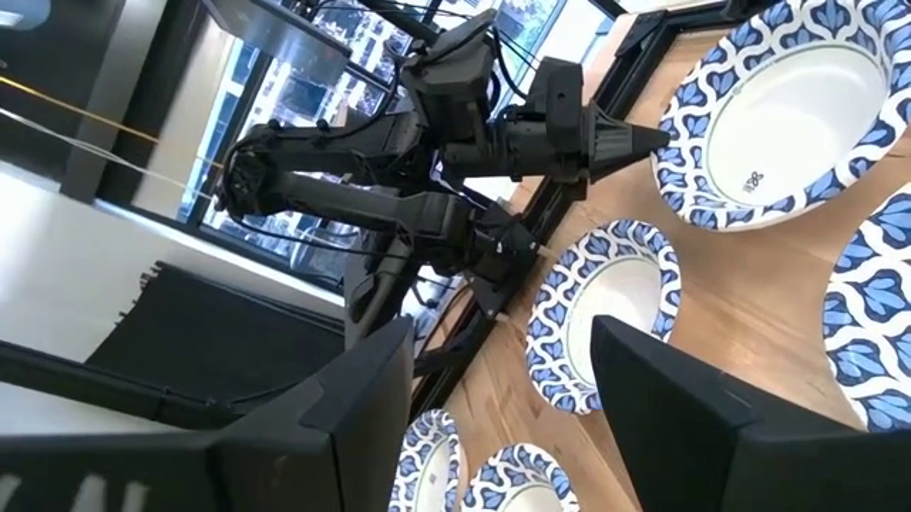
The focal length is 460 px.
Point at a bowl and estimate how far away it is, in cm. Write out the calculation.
Pixel: (612, 276)
Edges: (532, 380), (668, 242)
Size in pixels = √((668 - 532)² + (380 - 242)²) = 194 px
Real size ≈ 17.8 cm
Depth = focal length × real size / size in pixels = 460 × 17.8 / 194 = 42.2 cm
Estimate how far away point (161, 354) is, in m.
2.749
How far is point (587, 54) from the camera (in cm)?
268.4
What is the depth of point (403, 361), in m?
0.093
